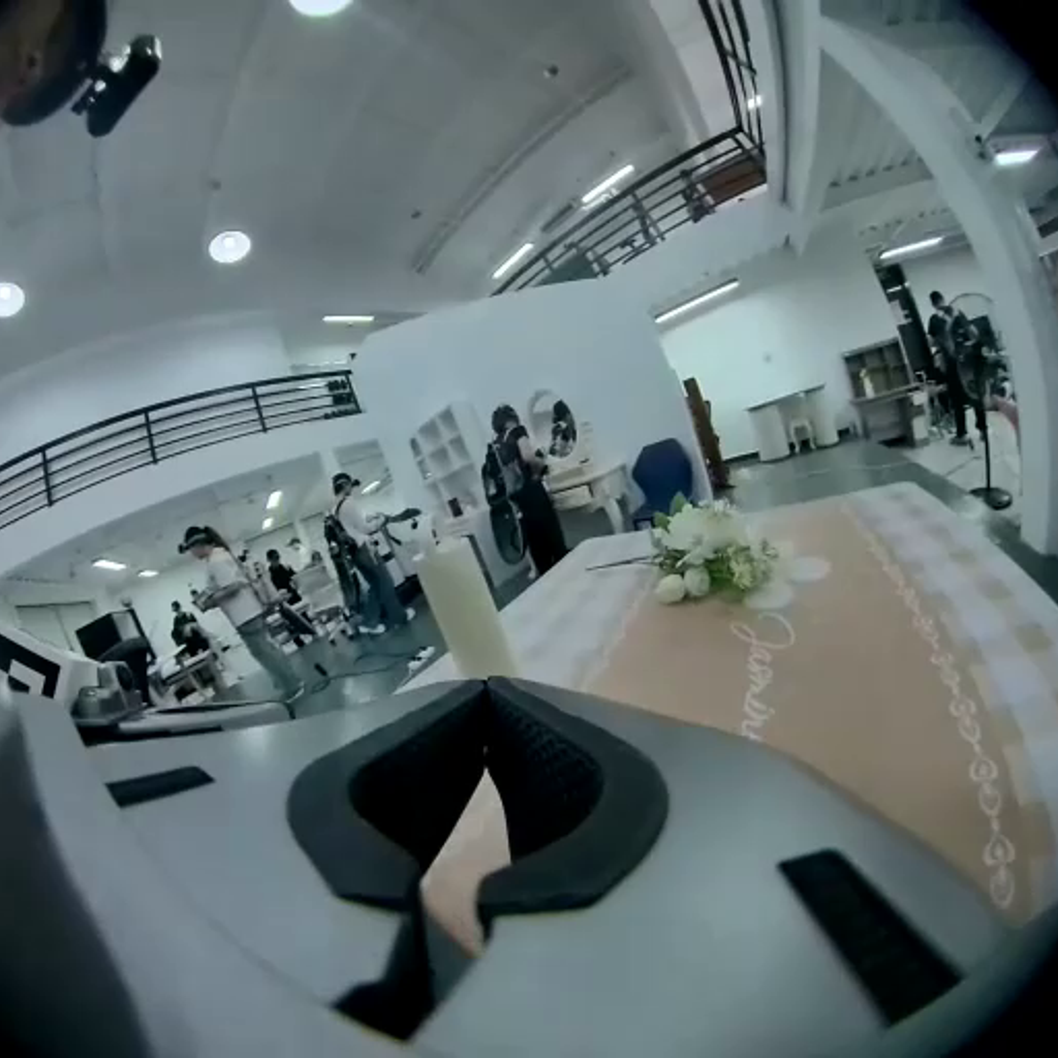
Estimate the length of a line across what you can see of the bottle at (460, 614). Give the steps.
True span ≈ 5.9 cm
Edge pixels: (438, 624), (493, 601)
Span in pixels = √((493 - 438)² + (624 - 601)²) = 60 px
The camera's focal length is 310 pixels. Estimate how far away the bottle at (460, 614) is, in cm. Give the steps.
Depth = focal length · true span / span in pixels = 310 · 5.9 / 60 = 30.5 cm
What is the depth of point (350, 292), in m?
4.885
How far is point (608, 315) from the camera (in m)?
2.027
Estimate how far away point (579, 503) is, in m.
2.170
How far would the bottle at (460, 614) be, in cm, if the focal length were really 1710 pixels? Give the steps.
Depth = focal length · true span / span in pixels = 1710 · 5.9 / 60 = 168.2 cm
